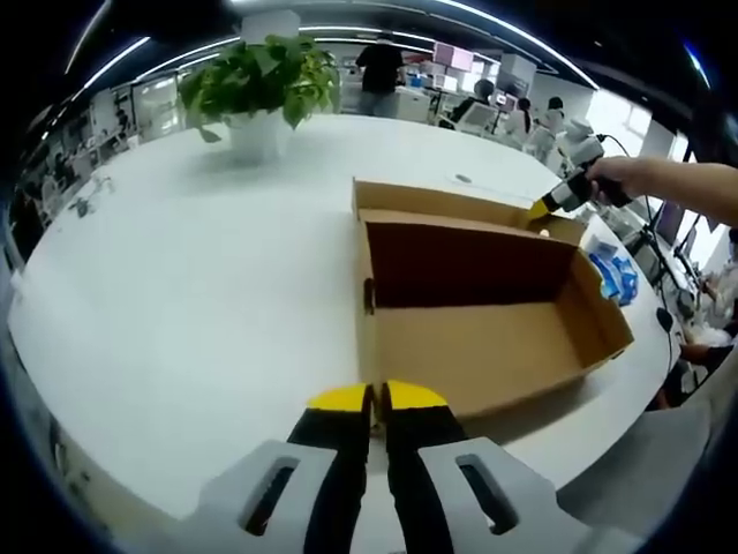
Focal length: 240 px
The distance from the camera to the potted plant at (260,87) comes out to thirty centimetres.
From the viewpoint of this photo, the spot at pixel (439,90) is two hundred fifty-nine centimetres away.
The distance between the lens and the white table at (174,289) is twenty-two centimetres.
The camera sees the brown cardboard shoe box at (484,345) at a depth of twenty-three centimetres.
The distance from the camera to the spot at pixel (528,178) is sixty-eight centimetres.
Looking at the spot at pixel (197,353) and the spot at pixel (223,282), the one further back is the spot at pixel (223,282).
